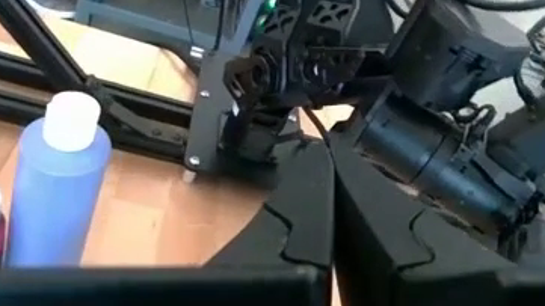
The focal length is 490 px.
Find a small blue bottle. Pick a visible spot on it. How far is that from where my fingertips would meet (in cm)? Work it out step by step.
Where the fingertips would meet: at (333, 166), depth ≈ 10.9 cm
Small blue bottle: at (65, 145), depth ≈ 26.9 cm
Forward = object depth - fingertip depth = 26.9 - 10.9 = 16.0 cm
Right of the fingertips ≈ -13.2 cm
Down from the fingertips ≈ 1.6 cm
Total distance = √(forward² + right² + down²) = √(16.0² + (-13.2)² + 1.6²) = 20.8 cm
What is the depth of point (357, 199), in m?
0.08
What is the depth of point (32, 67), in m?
0.49
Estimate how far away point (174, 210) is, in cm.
44.2
